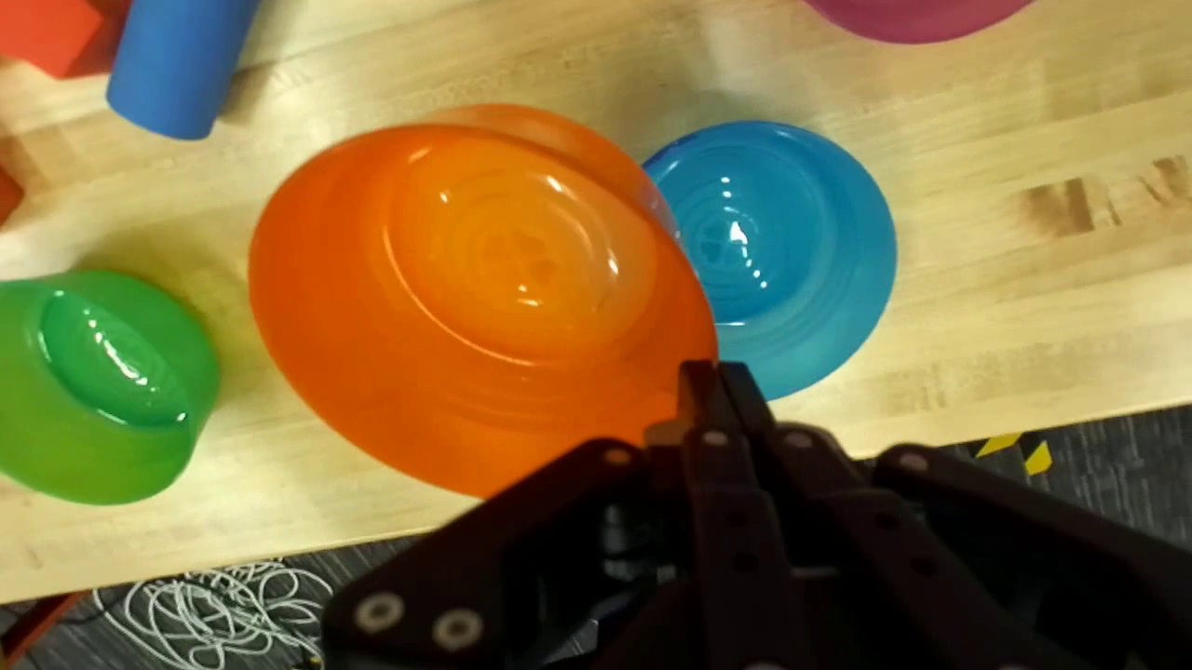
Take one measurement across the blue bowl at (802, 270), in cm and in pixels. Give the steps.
Actual size ~ 11.3 cm
Opposite edges: (740, 122), (840, 366)
Size in the image = sqrt((840 - 740)**2 + (366 - 122)**2) = 264 px
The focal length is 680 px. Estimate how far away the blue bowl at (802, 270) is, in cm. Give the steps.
Depth = focal length * actual size / size in the image = 680 * 11.3 / 264 = 29.1 cm
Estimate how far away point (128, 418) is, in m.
0.366
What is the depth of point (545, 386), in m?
0.230
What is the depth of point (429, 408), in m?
0.219
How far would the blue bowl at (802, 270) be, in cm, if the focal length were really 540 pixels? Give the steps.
Depth = focal length * actual size / size in the image = 540 * 11.3 / 264 = 23.1 cm
